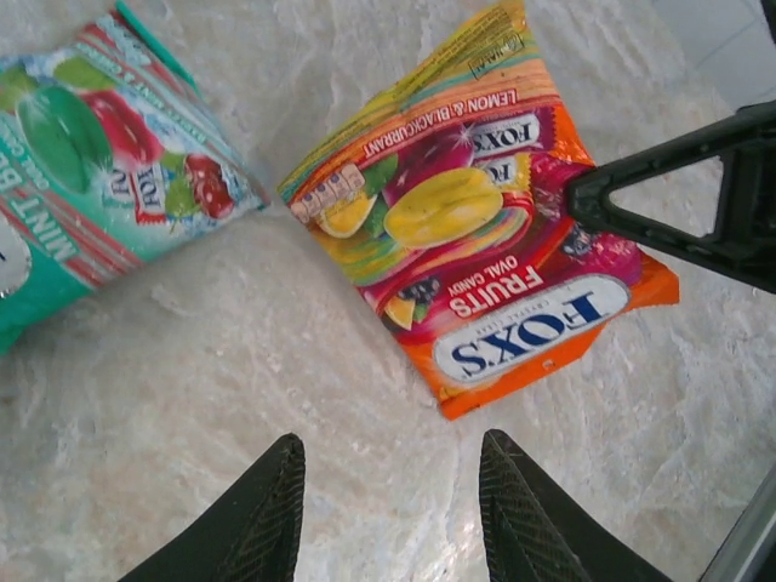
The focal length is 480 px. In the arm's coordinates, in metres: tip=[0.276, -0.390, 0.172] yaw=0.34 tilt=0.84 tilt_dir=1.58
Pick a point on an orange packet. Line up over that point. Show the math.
Orange packet: pixel (432, 199)
Where the gripper would land: (286, 447)
Error right in the picture: about 0.044 m
Error up in the picture: about 0.100 m
Picture right, in the arm's axes = (cos(yaw), sin(yaw)) = (cos(0.34), sin(0.34)) = (0.943, 0.333)
Picture up, in the arm's axes = (-sin(yaw), cos(yaw)) = (-0.333, 0.943)
Move = error right * picture right + error up * picture up = 0.044 * (0.943, 0.333) + 0.100 * (-0.333, 0.943) = (0.008, 0.109) m
New position = tip + move = (0.276, -0.390) + (0.008, 0.109) = (0.284, -0.281) m
Distance to move = sqrt(0.008^2 + 0.109^2) = 0.109 m
Lined up to begin with (within 0.02 m)? 0.109 >= 0.02, so no
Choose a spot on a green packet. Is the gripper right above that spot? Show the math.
Green packet: pixel (123, 170)
Where the gripper would land: (286, 447)
Error right in the picture: about -0.088 m
Error up in the picture: about 0.127 m
Picture right, in the arm's axes = (cos(yaw), sin(yaw)) = (cos(0.34), sin(0.34)) = (0.943, 0.333)
Picture up, in the arm's axes = (-sin(yaw), cos(yaw)) = (-0.333, 0.943)
Move = error right * picture right + error up * picture up = -0.088 * (0.943, 0.333) + 0.127 * (-0.333, 0.943) = (-0.125, 0.090) m
New position = tip + move = (0.276, -0.390) + (-0.125, 0.090) = (0.151, -0.300) m
Distance to move = sqrt((-0.125)^2 + 0.090^2) = 0.154 m
Lined up (within 0.02 m)? 0.154 >= 0.02, so no
